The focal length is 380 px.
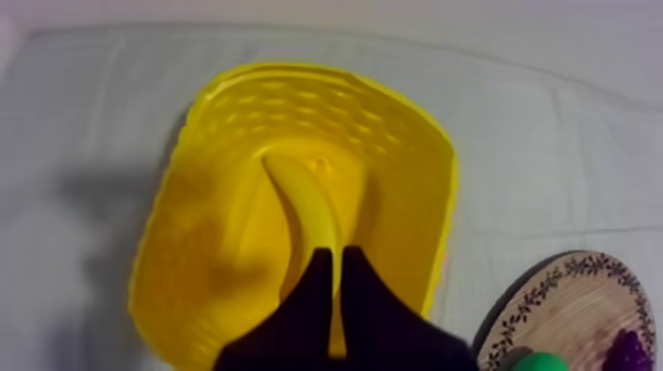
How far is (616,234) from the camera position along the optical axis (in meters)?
0.384

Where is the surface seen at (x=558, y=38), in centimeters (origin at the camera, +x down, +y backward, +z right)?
(-19.6, -40.6, 29.7)

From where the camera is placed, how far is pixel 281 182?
0.334 meters

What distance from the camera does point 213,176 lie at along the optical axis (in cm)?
30.1

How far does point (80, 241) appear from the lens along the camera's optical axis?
307mm

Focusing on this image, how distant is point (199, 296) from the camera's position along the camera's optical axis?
0.278 metres

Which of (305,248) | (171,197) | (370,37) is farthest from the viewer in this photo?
(370,37)

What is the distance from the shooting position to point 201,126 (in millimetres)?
258

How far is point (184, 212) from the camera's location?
0.860 ft

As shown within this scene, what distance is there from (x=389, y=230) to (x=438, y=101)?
0.567ft

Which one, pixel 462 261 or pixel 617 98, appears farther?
pixel 617 98

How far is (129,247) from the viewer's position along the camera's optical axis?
31.4 cm

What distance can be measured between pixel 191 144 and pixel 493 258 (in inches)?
11.95

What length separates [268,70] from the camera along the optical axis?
0.261m

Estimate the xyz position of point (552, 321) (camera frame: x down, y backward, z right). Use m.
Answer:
(0.144, -0.344, 0.240)

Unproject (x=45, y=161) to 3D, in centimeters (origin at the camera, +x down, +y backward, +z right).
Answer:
(-2.9, -32.1, -30.2)

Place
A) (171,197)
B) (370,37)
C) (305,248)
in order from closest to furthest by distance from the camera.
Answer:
(171,197) → (305,248) → (370,37)

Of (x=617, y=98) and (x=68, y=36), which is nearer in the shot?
(x=68, y=36)

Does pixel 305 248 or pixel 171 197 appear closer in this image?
pixel 171 197

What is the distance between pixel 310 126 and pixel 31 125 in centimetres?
32.0

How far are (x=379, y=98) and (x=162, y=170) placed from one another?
20.9 centimetres

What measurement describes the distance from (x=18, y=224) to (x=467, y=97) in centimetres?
51.8

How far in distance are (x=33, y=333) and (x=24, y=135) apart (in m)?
0.216
